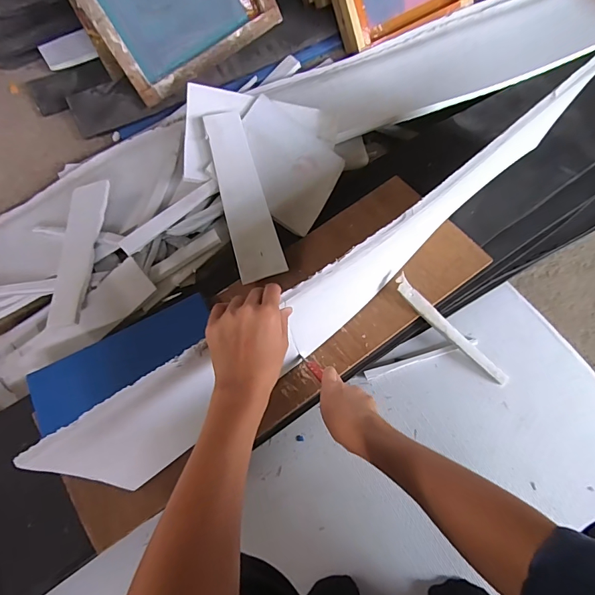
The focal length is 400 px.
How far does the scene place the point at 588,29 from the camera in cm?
90.4

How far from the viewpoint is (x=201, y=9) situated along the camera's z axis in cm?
92.2

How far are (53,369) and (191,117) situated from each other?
46.5cm

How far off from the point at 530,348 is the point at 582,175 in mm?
335

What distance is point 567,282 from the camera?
2.352 feet

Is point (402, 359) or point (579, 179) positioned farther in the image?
point (579, 179)

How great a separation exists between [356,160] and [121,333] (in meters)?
0.500

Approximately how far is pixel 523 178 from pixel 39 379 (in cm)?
84.9

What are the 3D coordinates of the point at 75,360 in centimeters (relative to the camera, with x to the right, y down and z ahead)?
(-34.1, 9.8, 60.9)

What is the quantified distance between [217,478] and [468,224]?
57.8cm

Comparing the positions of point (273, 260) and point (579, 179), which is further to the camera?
point (579, 179)

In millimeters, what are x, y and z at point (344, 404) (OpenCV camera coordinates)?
(54, 124, 449)

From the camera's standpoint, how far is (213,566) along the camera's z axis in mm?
238

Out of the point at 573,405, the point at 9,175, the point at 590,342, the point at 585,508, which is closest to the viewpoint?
the point at 585,508

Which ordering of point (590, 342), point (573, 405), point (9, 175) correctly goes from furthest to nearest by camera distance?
point (9, 175) > point (590, 342) > point (573, 405)

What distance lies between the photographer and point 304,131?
0.723 metres

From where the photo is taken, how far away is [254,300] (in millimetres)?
382

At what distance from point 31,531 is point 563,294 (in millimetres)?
907

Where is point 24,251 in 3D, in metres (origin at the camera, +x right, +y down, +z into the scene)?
(-0.510, -0.083, 0.754)

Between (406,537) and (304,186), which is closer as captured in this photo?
(406,537)

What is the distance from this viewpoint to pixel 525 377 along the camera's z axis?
2.034 ft

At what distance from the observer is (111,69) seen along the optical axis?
94.2 cm

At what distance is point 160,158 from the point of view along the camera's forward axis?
0.813 meters
